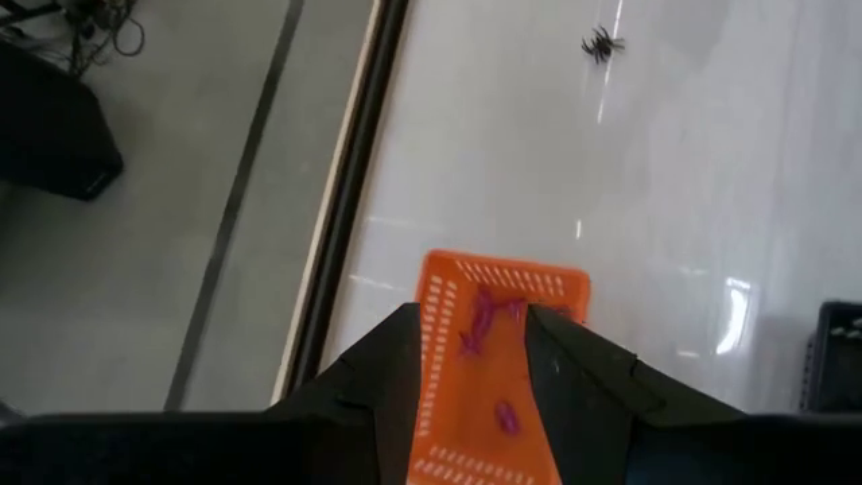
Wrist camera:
Q: by how far is the orange basket located at x=492, y=364 above or below the gripper axis in the wrist cam image
(in centimeters) Round it.
A: Down: 14 centimetres
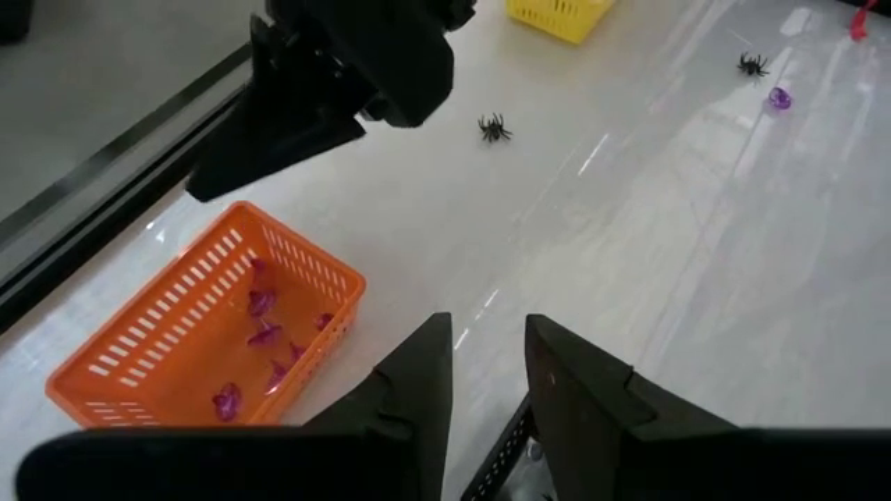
Q: by how far is the black spider located at x=493, y=131 above or below the gripper axis in the wrist cam image
(in centimeters) Round it.
A: Up: 2 centimetres
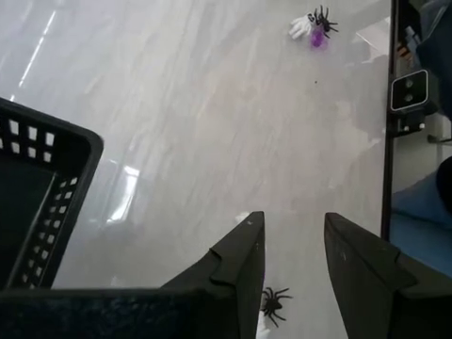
Q: by how far is the spider located at x=274, y=303 above or below the gripper axis in the wrist cam image
(in centimeters) Round it.
A: Down: 13 centimetres
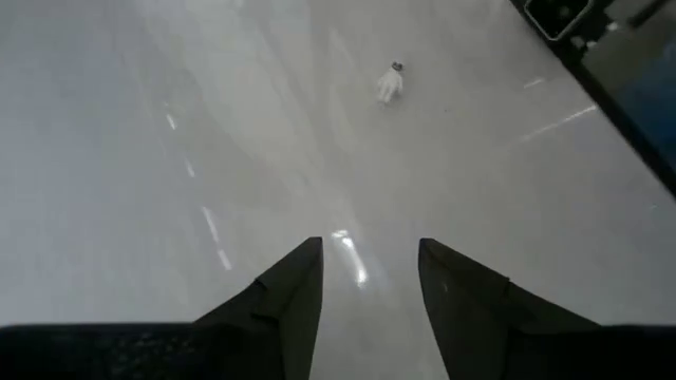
Q: by how far is the whitish trinket above or below the gripper axis in the wrist cam image
(in centimeters) Round it.
A: Up: 5 centimetres
